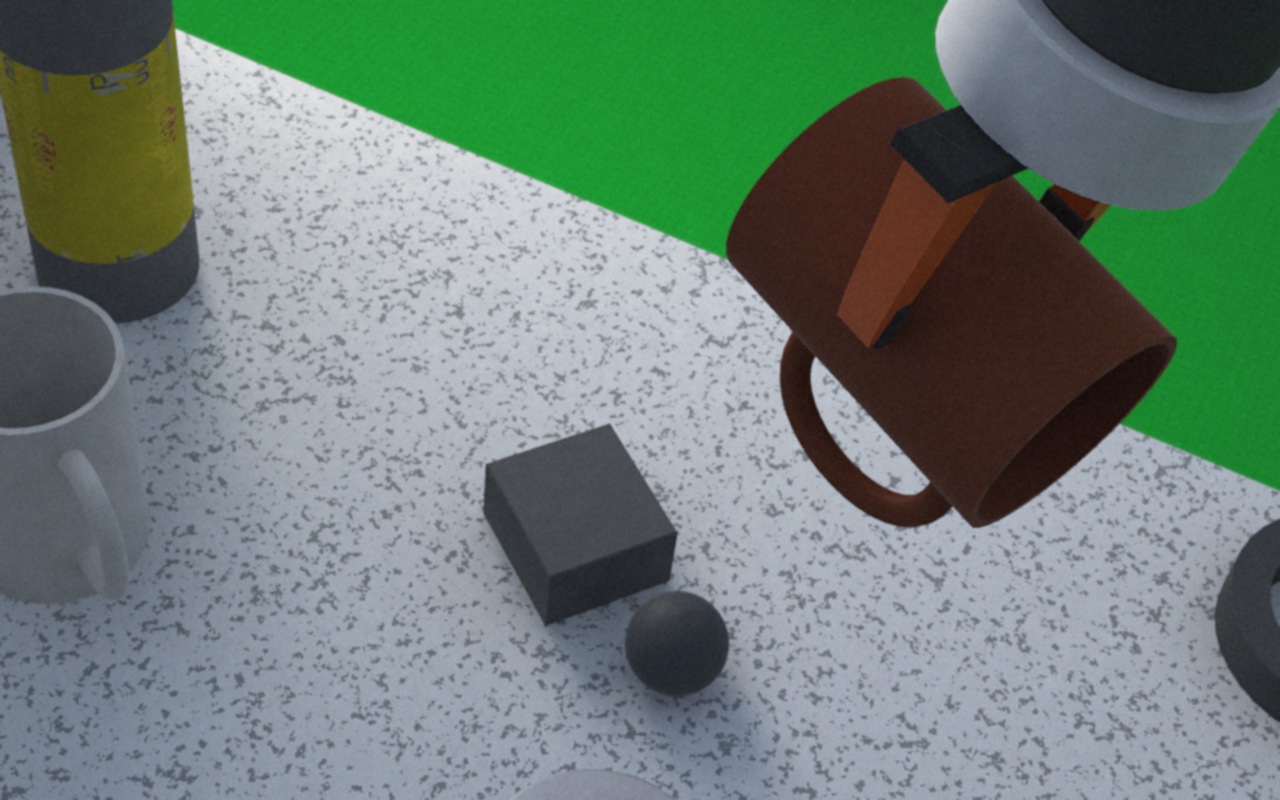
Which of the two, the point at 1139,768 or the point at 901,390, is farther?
the point at 1139,768

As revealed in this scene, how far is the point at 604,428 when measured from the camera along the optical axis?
88.2 cm

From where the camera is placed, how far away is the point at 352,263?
98.3cm

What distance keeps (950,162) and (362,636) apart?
0.432 meters

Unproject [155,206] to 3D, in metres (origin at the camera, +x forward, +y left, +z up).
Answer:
(0.903, 0.215, 0.086)

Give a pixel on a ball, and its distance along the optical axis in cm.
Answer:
(677, 643), 81.0 cm

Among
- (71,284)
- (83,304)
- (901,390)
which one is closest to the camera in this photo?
(901,390)

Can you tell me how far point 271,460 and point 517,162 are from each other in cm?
108.1

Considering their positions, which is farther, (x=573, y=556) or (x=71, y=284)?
(x=71, y=284)

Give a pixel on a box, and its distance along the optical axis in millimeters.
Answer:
(578, 523), 848 millimeters

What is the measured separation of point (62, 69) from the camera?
2.717 ft

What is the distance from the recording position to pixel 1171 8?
0.462 metres

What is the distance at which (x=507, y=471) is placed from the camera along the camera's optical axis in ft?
2.829

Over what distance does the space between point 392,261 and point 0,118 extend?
0.220 meters

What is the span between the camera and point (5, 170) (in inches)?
39.47

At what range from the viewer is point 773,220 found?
0.570m

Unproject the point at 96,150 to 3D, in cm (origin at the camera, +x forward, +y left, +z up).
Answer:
(86.3, 23.0, 10.6)

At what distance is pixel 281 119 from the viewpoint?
3.425 ft

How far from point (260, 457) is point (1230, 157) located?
517 millimetres
